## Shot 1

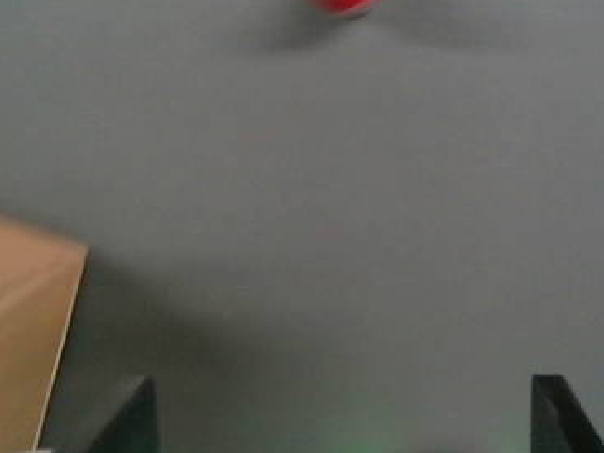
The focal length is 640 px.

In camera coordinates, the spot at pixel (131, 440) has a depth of 0.140 m.
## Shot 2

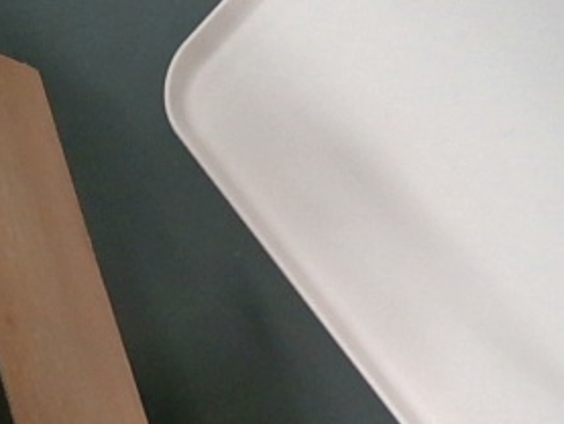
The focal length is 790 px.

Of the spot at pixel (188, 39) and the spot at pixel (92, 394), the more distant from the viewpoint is the spot at pixel (188, 39).
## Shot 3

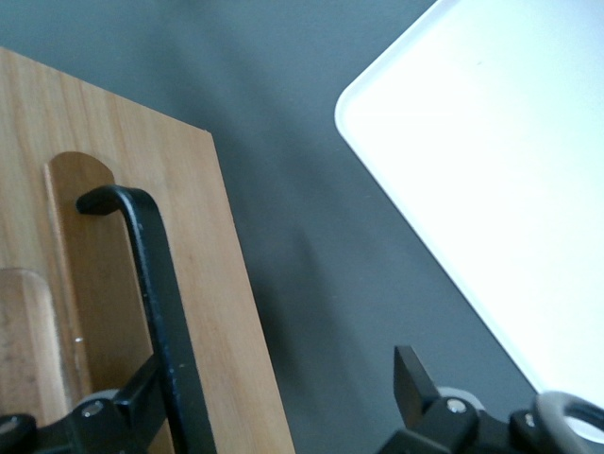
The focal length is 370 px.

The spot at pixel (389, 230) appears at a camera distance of 0.362 m.
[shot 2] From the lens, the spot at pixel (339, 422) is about 0.378 m away.
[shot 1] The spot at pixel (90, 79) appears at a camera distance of 0.635 m.
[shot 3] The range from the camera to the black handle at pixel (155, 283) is 0.129 m.
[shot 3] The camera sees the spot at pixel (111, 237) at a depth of 0.165 m.
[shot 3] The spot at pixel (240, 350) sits 0.232 m from the camera.
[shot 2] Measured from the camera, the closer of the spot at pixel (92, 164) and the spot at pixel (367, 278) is the spot at pixel (367, 278).
